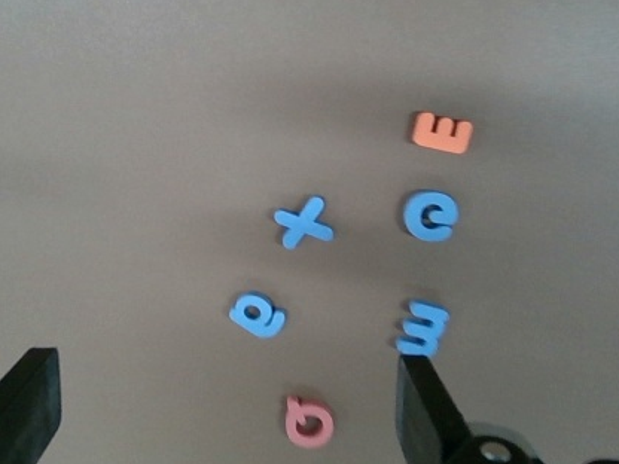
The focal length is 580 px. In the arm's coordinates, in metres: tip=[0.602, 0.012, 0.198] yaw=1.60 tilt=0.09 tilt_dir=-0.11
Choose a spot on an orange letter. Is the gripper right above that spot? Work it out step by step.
Orange letter: pixel (441, 134)
Spot straight below the gripper: (252, 206)
Error right in the image ≈ 0.114 m
Error up in the image ≈ 0.045 m
Image right, in the arm's axes = (cos(yaw), sin(yaw)) = (cos(1.60), sin(1.60)) = (-0.029, 1.000)
Image up, in the arm's axes = (-sin(yaw), cos(yaw)) = (-1.000, -0.029)
Move = error right * image right + error up * image up = 0.114 * (-0.029, 1.000) + 0.045 * (-1.000, -0.029) = (-0.048, 0.113) m
Goal = tip + move = (0.602, 0.012) + (-0.048, 0.113) = (0.554, 0.125) m
Length of the move = sqrt((-0.048)^2 + 0.113^2) = 0.123 m
Lined up (within 0.02 m)? 0.123 >= 0.02, so no
